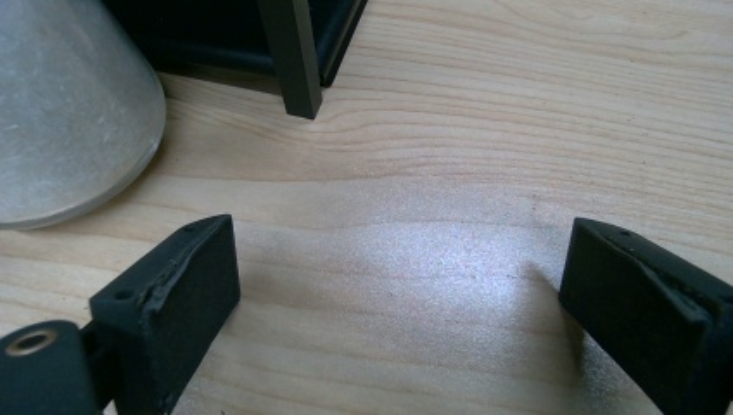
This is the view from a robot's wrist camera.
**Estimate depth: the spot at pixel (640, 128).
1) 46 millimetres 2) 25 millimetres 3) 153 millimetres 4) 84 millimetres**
4

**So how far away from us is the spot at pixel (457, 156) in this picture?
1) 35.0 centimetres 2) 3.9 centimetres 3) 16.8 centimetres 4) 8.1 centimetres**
4

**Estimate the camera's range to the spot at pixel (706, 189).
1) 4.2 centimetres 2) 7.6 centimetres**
2

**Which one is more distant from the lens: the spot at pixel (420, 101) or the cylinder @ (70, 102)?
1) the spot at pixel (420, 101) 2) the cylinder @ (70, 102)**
1

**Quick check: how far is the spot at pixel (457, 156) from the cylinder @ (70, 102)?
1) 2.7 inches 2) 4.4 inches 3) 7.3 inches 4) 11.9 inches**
1

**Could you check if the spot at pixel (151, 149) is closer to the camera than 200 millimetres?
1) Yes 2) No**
1

